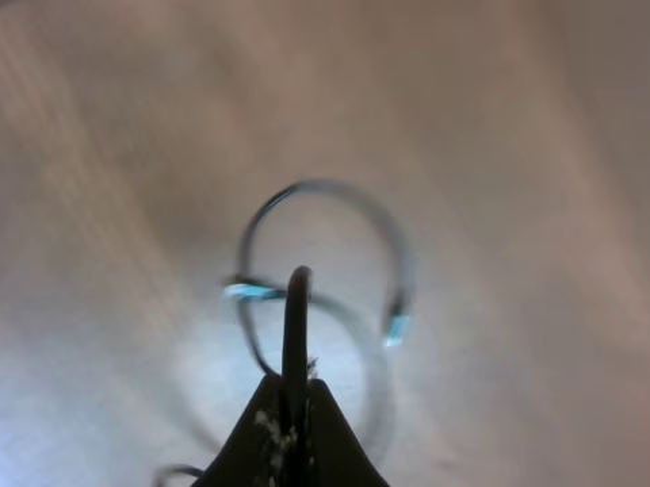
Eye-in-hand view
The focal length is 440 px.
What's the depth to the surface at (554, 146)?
40.4 centimeters.
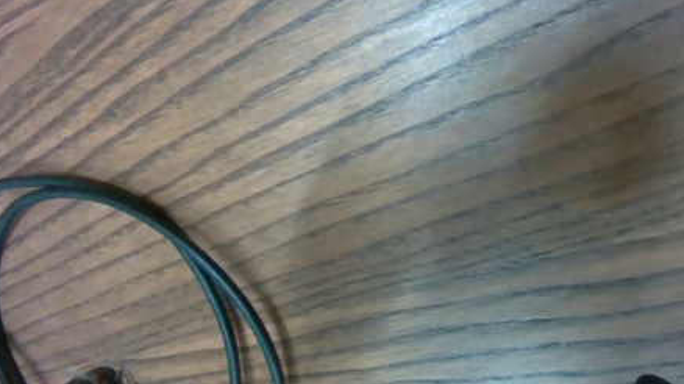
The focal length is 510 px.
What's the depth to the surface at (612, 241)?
12.9 centimeters.
